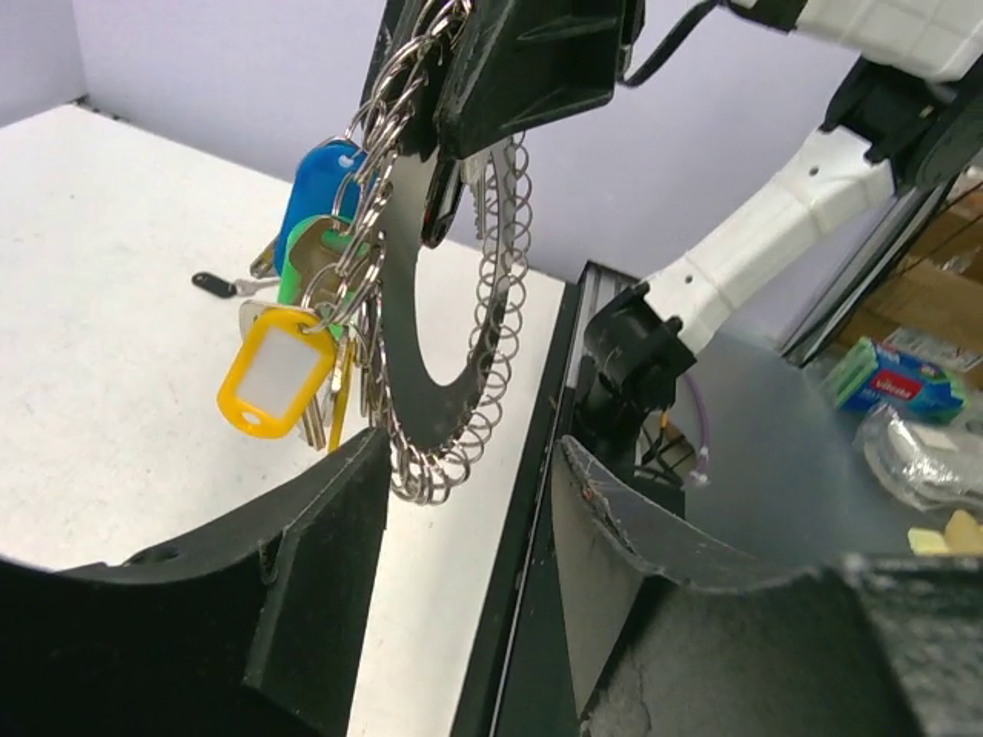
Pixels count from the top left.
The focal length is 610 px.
the keys at pixel (278, 366) left or right of hand	left
the keys at pixel (278, 366) z distance from camera	14.9 cm
